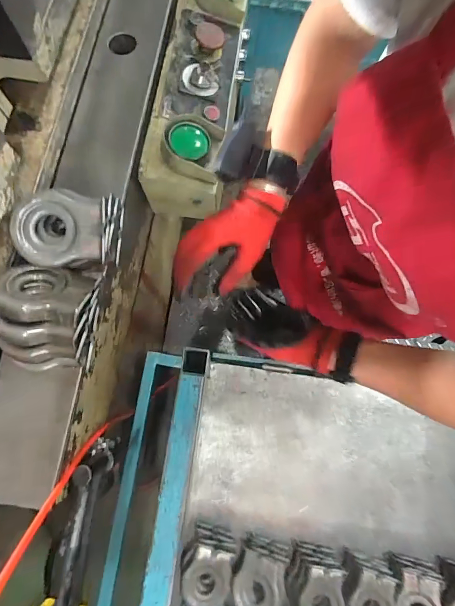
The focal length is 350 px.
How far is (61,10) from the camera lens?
47.4 cm

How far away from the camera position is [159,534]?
0.48m

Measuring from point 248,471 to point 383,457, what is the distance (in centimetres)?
32.3

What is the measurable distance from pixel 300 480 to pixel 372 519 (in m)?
0.17

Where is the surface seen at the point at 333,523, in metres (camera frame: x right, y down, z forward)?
(0.244, 0.505, 0.841)

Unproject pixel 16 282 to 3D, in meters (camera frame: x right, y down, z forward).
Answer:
(-0.278, -0.028, 0.450)

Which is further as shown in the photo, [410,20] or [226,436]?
[226,436]

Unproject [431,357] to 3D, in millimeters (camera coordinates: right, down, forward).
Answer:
(223, 58, 392)

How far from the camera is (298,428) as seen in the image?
884 mm

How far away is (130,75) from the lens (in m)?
0.59

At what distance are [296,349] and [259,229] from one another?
0.565ft

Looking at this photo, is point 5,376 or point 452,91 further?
point 5,376

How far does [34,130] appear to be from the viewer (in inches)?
20.29

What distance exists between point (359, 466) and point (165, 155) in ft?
2.65

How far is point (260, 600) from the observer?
2.503 feet

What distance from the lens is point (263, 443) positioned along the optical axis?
0.87 metres

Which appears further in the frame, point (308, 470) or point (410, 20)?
point (308, 470)

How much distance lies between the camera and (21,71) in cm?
46.1

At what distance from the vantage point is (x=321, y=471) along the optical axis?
2.828 feet

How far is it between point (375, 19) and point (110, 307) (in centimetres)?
48.5

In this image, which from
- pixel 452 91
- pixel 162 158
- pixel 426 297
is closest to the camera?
pixel 452 91

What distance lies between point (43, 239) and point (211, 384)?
561mm

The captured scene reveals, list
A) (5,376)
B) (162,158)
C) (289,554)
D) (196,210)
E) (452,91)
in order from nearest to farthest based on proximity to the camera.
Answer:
(452,91)
(5,376)
(162,158)
(196,210)
(289,554)
